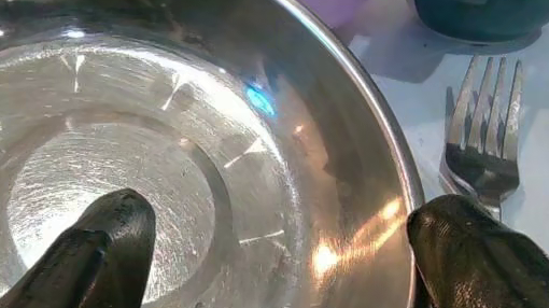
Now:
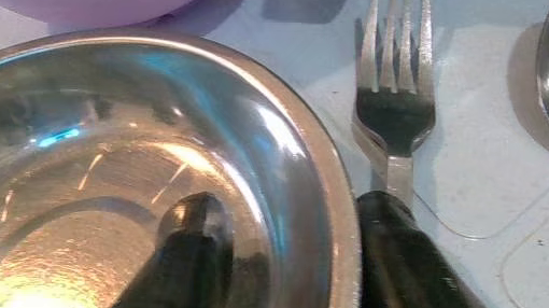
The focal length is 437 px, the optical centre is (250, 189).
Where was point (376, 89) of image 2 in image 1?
[463, 147]
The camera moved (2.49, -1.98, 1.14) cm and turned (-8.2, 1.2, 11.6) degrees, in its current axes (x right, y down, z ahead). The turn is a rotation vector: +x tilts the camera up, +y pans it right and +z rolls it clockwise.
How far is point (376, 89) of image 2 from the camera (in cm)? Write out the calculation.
In image 1: (463, 147)
Lens distortion: small
Corrected for the turn = (463, 147) rotated by (8.2, -1.2, -11.6) degrees = (439, 41)
Shift in x = 439 - 376 = 63 px
Pixels from centre = 439 - 250 = 189 px
Depth = (focal length · move right - pixels from centre · move ahead) / shift = (437 · 2.49 - 189 · 1.14) / 63 = (1088.13 - 215.46) / 63 = 872.67 / 63 = 13.9 cm
